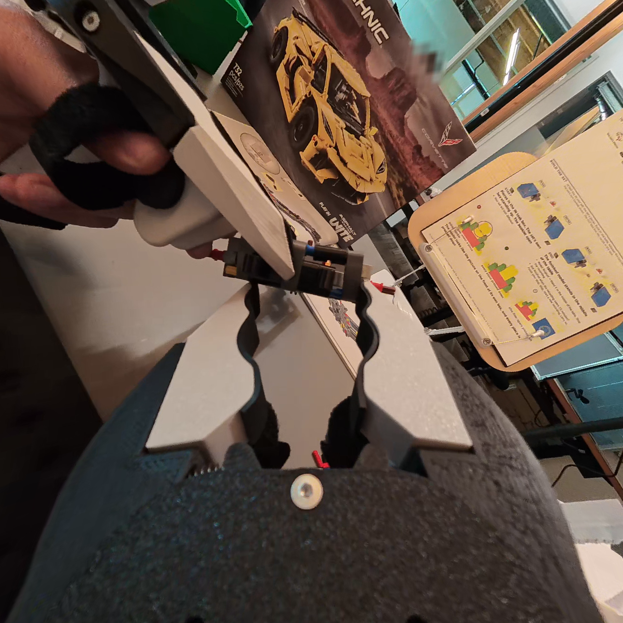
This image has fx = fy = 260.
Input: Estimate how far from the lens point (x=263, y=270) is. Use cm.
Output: I'd say 12.3 cm.
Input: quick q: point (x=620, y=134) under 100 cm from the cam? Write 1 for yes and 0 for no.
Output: 1
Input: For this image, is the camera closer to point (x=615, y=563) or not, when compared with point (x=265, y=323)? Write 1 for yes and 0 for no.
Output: 0
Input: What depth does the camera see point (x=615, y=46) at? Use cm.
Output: Close to 233.0 cm.
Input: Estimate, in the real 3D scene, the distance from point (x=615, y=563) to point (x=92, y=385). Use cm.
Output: About 61.7 cm apart.
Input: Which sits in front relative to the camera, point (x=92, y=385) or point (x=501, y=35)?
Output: Point (x=92, y=385) is the nearer one.
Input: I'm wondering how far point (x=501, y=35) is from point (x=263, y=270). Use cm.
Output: Looks like 521.5 cm.
